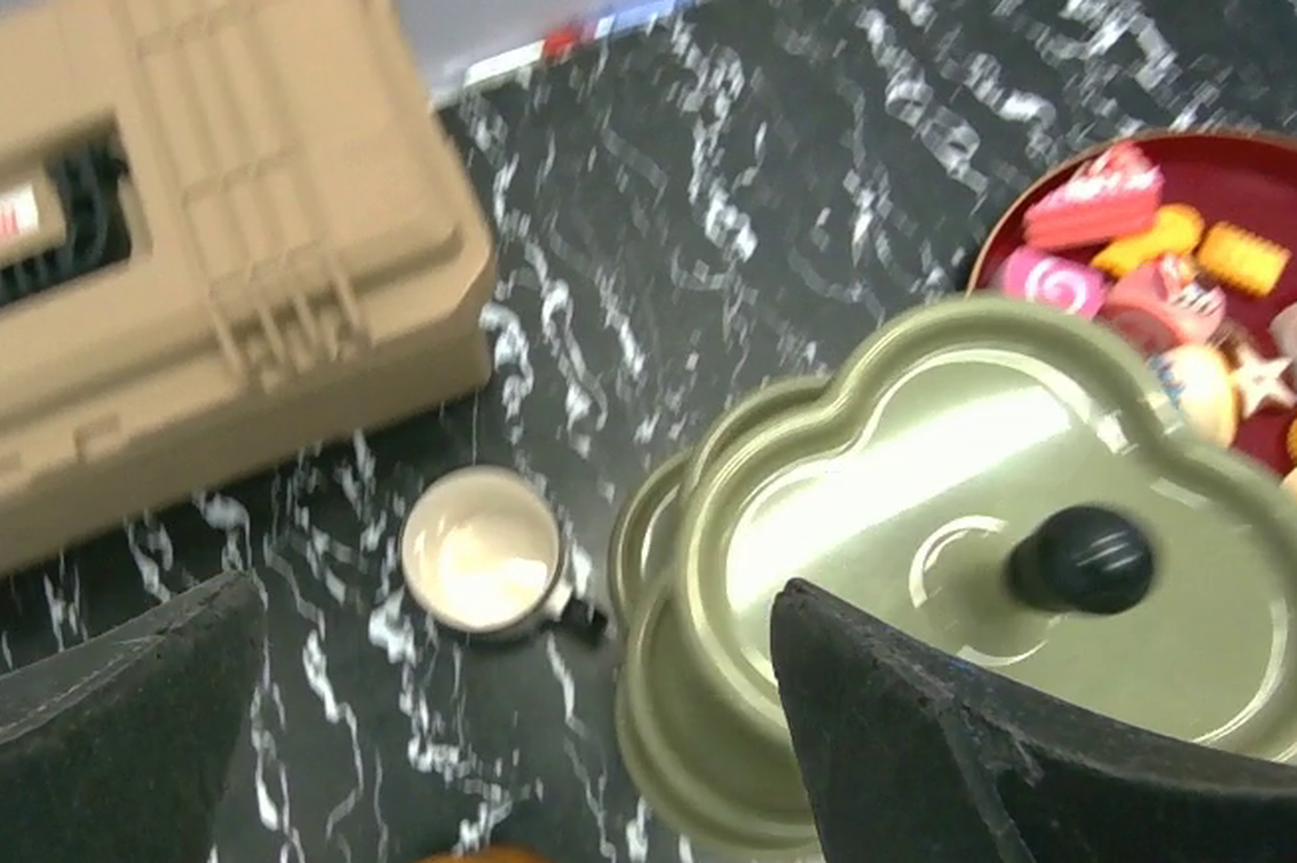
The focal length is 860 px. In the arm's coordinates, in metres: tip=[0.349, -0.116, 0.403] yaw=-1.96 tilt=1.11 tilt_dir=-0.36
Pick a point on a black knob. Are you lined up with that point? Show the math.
Black knob: pixel (1082, 567)
Where the gripper would land if lowered straight down: (565, 654)
Offset right in the picture: about 0.135 m
Offset up in the picture: about 0.010 m
Picture right, in the arm's axes = (cos(yaw), sin(yaw)) = (cos(-1.96), sin(-1.96)) = (-0.379, -0.925)
Picture up, in the arm's axes = (-sin(yaw), cos(yaw)) = (0.925, -0.379)
Move = offset right * picture right + offset up * picture up = 0.135 * (-0.379, -0.925) + 0.010 * (0.925, -0.379) = (-0.042, -0.129) m
New position = tip + move = (0.349, -0.116) + (-0.042, -0.129) = (0.307, -0.245) m
Distance to move = sqrt((-0.042)^2 + (-0.129)^2) = 0.136 m
Lined up (within 0.02 m)? 0.136 >= 0.02, so no
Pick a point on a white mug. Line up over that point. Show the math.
White mug: pixel (488, 567)
Where the gripper would land if lowered straight down: (565, 654)
Offset right in the picture: about -0.038 m
Offset up in the picture: about 0.042 m
Picture right, in the arm's axes = (cos(yaw), sin(yaw)) = (cos(-1.96), sin(-1.96)) = (-0.379, -0.925)
Picture up, in the arm's axes = (-sin(yaw), cos(yaw)) = (0.925, -0.379)
Move = offset right * picture right + offset up * picture up = -0.038 * (-0.379, -0.925) + 0.042 * (0.925, -0.379) = (0.053, 0.019) m
New position = tip + move = (0.349, -0.116) + (0.053, 0.019) = (0.402, -0.097) m
Distance to move = sqrt(0.053^2 + 0.019^2) = 0.056 m
Lined up to begin with (within 0.02 m)? 0.056 >= 0.02, so no
